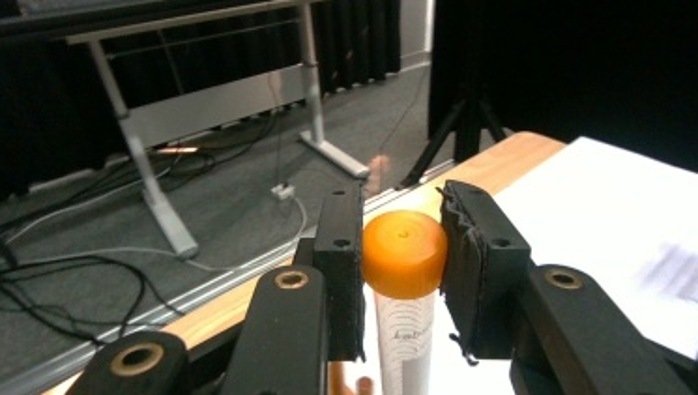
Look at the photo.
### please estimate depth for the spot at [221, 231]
Roughly 58.1 inches from the viewpoint.

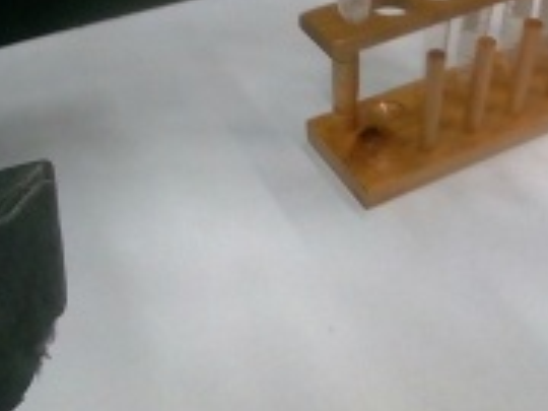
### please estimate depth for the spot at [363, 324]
Roughly 11.7 inches from the viewpoint.

